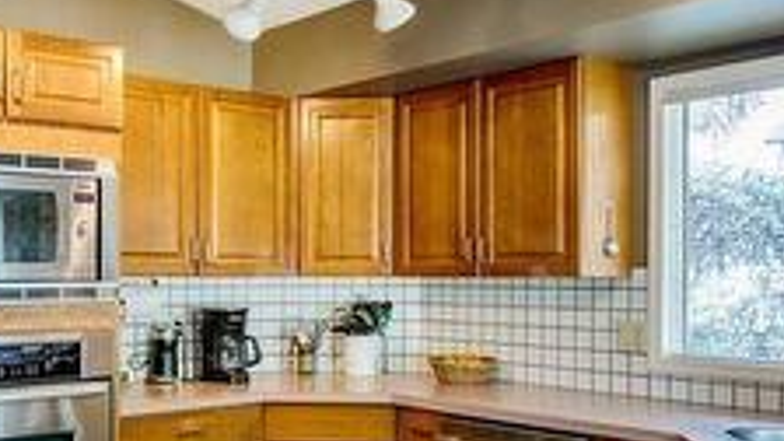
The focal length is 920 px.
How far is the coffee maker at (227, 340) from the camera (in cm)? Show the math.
Edges: (227, 306), (227, 383)
Actual span ≈ 32.0 cm
Apparent span = 383 - 306 = 77 px
Depth = focal length * actual span / apparent span = 920 * 32.0 / 77 = 382.3 cm
